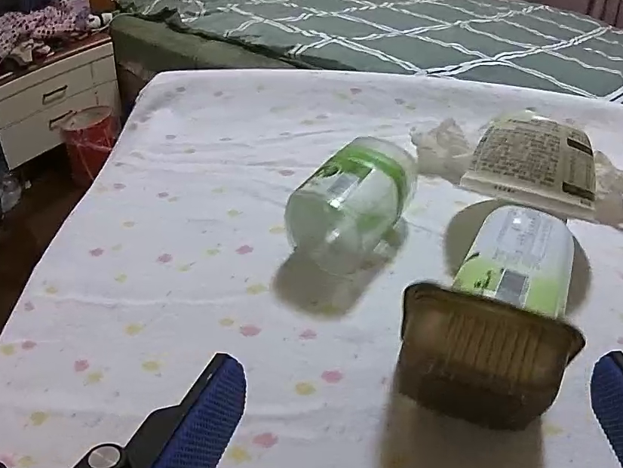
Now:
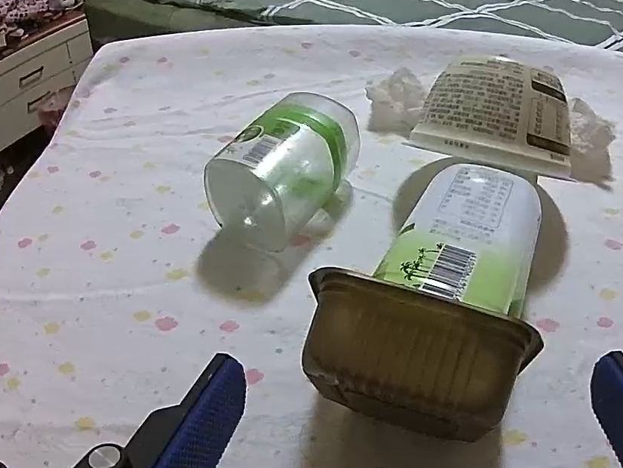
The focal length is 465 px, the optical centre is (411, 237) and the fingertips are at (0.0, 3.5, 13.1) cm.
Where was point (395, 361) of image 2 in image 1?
[477, 353]
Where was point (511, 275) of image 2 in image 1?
[556, 295]
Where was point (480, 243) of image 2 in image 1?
[532, 269]
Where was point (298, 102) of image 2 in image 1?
[364, 145]
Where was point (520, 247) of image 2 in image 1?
[561, 274]
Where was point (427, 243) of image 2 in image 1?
[492, 267]
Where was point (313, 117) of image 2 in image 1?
[380, 159]
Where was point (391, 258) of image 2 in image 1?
[465, 278]
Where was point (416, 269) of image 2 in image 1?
[486, 287]
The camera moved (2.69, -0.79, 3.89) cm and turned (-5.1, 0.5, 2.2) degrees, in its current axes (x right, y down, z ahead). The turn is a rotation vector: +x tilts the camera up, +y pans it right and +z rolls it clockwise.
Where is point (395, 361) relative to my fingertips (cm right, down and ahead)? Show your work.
In image 1: (477, 353)
Lens distortion: small
Without the rotation = (477, 353) rotated by (5.1, -0.5, -2.2) degrees = (475, 307)
Disparity in x = 475 - 395 = 80 px
Pixels from centre = 475 - 411 = 64 px
Depth = (focal length * move right - pixels from centre * move ahead) / disparity = (465 * 2.69 - 64 * 3.89) / 80 = (1250.85 - 248.96) / 80 = 1001.89 / 80 = 12.5 cm
Right of the camera = (x - centre x) * depth / focal length = (395 - 411) * 12.5 / 465 = -0.4 cm
Down from the camera = (y - centre y) * depth / focal length = (361 - 237) * 12.5 / 465 = 3.3 cm
From the fingertips = (right, down, depth) - fingertips = (-0.4, 3.3, 12.5) - (0.0, 3.5, 13.1) = (-0.4, -0.2, -0.6) cm
Would the fingertips close on that exact spot? yes
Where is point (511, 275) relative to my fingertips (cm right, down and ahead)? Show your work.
In image 1: (556, 295)
Lens distortion: too large to triangulate
Depth by eye: about 14.9 cm
Right of the camera = (x - centre x) * depth / focal length = (511 - 411) * 14.9 / 465 = 3.2 cm
Down from the camera = (y - centre y) * depth / focal length = (275 - 237) * 14.9 / 465 = 1.2 cm
From the fingertips = (right, down, depth) - fingertips = (3.2, 1.2, 14.9) - (0.0, 3.5, 13.1) = (3.2, -2.3, 1.8) cm
Would the fingertips close on that exact spot? no
